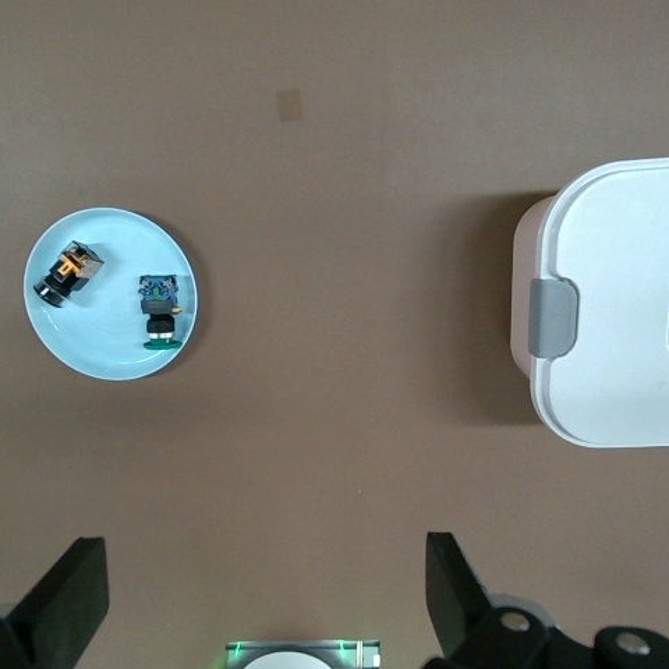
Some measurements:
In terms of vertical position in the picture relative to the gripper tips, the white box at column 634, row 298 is further up.
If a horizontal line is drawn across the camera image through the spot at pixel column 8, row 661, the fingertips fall above it.
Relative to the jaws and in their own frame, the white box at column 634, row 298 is 10.7in to the right, 2.8in up and 10.6in forward.
